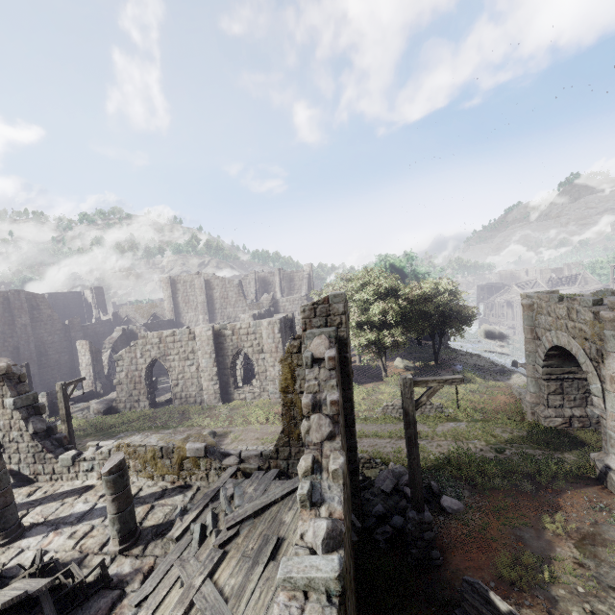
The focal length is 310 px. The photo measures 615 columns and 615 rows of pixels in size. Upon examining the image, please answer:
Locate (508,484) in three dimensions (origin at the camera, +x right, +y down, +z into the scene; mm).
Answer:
(6803, 5991, 10391)

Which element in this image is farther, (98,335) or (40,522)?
(98,335)

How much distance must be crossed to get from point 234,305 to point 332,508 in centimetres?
3937

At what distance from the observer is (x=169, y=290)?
143 ft

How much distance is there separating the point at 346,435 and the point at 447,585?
3.91 meters

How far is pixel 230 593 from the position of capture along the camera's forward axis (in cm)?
570

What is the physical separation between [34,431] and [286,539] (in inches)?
409

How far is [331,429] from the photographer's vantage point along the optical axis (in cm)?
633

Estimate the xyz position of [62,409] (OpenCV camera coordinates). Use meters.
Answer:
(-10.99, 4.60, 13.81)

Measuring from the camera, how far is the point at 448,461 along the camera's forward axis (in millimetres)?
11891

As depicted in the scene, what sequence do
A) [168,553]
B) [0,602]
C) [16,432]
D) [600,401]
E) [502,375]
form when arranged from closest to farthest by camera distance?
1. [0,602]
2. [168,553]
3. [600,401]
4. [16,432]
5. [502,375]

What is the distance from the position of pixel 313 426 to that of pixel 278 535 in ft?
7.82

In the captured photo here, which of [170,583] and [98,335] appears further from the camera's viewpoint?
[98,335]

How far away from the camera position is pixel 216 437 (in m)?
17.1

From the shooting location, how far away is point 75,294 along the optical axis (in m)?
48.4

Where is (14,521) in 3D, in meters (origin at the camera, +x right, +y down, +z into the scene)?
(-8.04, 5.88, 8.45)

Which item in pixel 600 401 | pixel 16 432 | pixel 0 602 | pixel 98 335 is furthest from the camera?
pixel 98 335

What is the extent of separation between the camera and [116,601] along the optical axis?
6.34 m

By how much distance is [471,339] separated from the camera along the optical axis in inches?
2330

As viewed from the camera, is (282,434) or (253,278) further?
(253,278)

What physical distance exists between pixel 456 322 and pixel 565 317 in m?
17.5

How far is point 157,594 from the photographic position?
6.19 meters

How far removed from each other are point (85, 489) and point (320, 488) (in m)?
9.57
